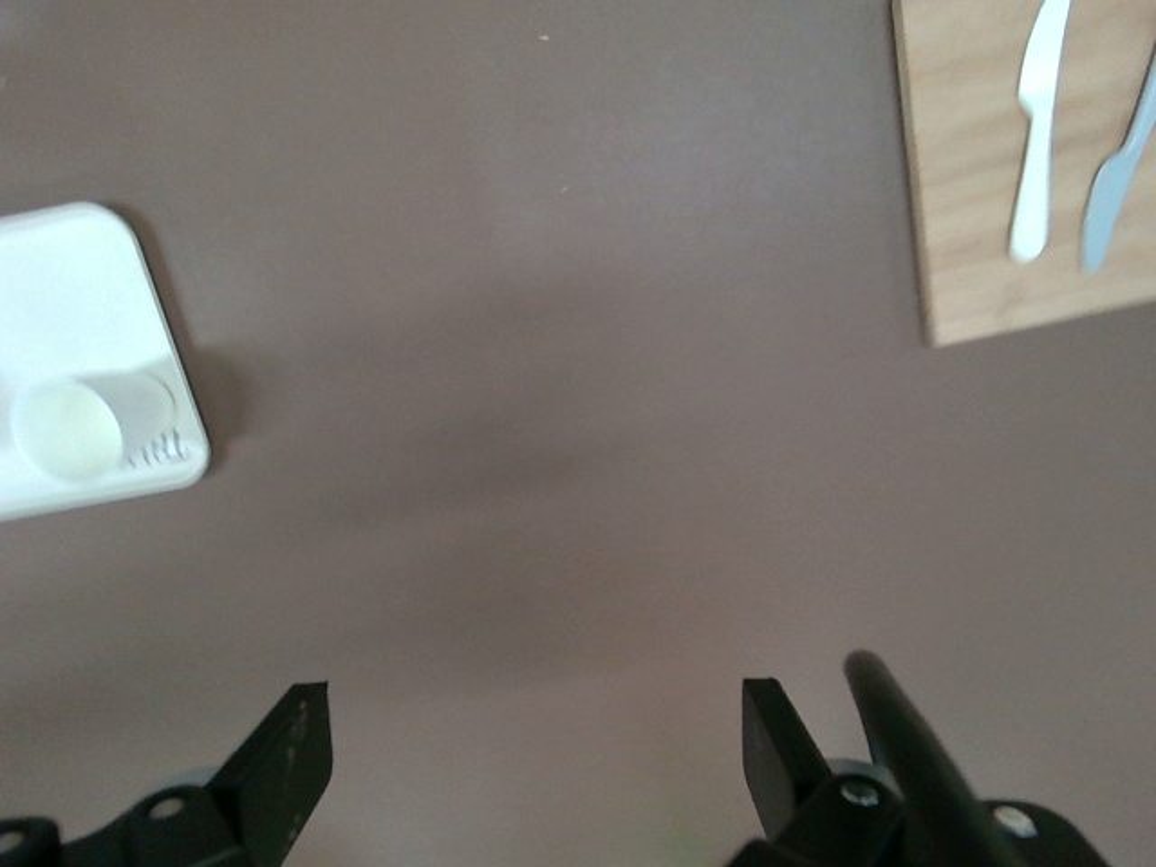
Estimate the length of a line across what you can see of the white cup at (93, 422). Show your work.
Real size: about 6.9 cm
Endpoints: (88, 378), (99, 475)
Size in pixels = sqrt((99 - 88)^2 + (475 - 378)^2) = 98 px
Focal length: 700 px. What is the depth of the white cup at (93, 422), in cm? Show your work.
Depth = focal length * real size / size in pixels = 700 * 6.9 / 98 = 49.3 cm
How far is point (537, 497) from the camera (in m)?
0.57
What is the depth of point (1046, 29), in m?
0.45
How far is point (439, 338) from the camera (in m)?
0.54
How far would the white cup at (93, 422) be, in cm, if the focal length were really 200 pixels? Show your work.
Depth = focal length * real size / size in pixels = 200 * 6.9 / 98 = 14.1 cm
